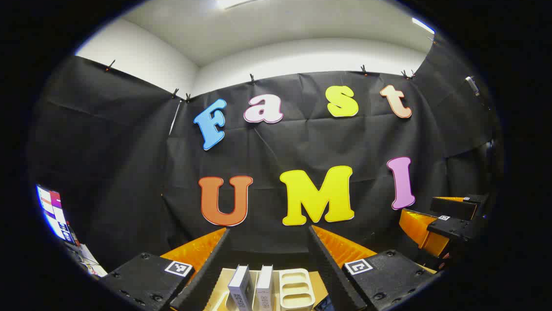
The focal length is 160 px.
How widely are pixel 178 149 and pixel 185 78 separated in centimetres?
139.7

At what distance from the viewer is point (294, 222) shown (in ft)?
2.073

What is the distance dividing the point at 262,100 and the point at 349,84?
573mm

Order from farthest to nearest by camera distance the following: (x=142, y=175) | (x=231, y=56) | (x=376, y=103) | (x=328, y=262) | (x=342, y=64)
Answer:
(x=231, y=56), (x=342, y=64), (x=376, y=103), (x=142, y=175), (x=328, y=262)

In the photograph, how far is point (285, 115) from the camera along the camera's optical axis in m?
0.814

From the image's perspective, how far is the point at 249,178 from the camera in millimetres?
725

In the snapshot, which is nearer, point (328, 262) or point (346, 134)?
point (328, 262)

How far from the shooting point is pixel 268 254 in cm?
59.5

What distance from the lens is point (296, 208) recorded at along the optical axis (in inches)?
25.57

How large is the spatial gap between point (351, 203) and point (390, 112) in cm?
62.4

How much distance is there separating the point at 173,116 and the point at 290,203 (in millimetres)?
964

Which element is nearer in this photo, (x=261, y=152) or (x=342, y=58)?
(x=261, y=152)

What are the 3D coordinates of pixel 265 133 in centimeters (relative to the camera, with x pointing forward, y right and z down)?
(79.0, -5.6, -12.9)

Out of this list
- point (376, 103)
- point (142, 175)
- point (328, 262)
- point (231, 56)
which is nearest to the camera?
point (328, 262)

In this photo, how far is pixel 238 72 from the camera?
1.484m

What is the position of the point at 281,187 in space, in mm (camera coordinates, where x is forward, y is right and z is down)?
(692, 24, 166)

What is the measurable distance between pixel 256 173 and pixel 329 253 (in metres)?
0.660

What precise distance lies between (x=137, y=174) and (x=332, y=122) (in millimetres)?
1074

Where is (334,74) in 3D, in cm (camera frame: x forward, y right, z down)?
(85.6, 39.4, -61.6)

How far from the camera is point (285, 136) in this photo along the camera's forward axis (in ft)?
2.526

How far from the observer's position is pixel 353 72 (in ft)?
2.726

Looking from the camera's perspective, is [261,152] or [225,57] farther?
[225,57]

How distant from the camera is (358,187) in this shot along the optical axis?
25.06 inches
